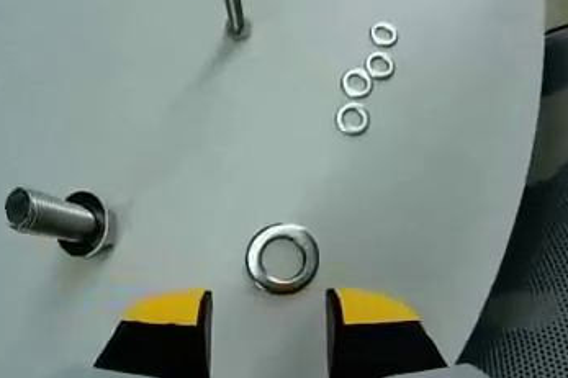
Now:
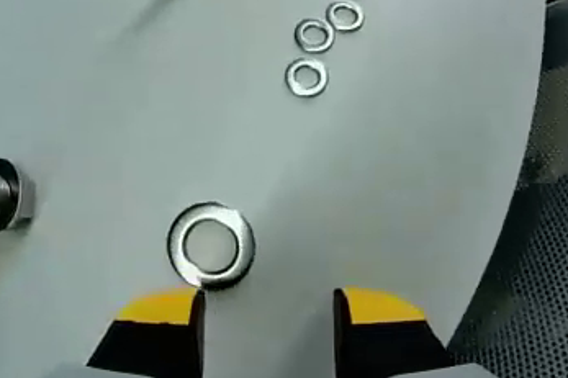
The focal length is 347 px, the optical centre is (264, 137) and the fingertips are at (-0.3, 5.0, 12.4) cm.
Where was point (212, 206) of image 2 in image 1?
[283, 226]
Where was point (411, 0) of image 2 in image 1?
[432, 47]
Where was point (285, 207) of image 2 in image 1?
[340, 224]
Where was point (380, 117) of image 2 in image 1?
[411, 149]
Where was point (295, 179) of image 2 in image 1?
[346, 203]
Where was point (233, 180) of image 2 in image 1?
[295, 203]
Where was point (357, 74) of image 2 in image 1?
[393, 115]
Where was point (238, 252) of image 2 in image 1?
[305, 263]
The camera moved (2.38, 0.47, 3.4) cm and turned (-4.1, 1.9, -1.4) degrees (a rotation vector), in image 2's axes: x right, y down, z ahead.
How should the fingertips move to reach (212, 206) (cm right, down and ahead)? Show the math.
Match in image 1: (283, 226)
Lens distortion: small
With the camera's turn undone = (283, 226) rotated by (4.1, -1.9, 1.4) degrees = (269, 200)
Parallax in x = 269 - 212 = 57 px
Pixels from centre = 269 - 264 = 5 px
Depth = (focal length × move right - pixels from centre × move ahead) / parallax = (347 × 2.38 - 5 × 3.4) / 57 = (825.86 - 17) / 57 = 808.86 / 57 = 14.2 cm
Right of the camera = (x - centre x) × depth / focal length = (212 - 264) × 14.2 / 347 = -2.1 cm
Down from the camera = (y - centre y) × depth / focal length = (206 - 137) × 14.2 / 347 = 2.8 cm
From the fingertips = (right, down, depth) - fingertips = (-2.1, 2.8, 14.2) - (-0.3, 5.0, 12.4) = (-1.8, -2.2, 1.8) cm
Between the fingers? no
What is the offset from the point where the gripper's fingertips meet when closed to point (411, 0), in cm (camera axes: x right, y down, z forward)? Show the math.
Match in image 1: (432, 47)
Lens distortion: too large to triangulate
Estimated depth ≈ 17.1 cm
Right of the camera ≈ 8.2 cm
Down from the camera ≈ -7.7 cm
From the fingertips = (right, down, depth) - fingertips = (8.2, -7.7, 17.1) - (-0.3, 5.0, 12.4) = (8.5, -12.7, 4.7) cm
Between the fingers? no
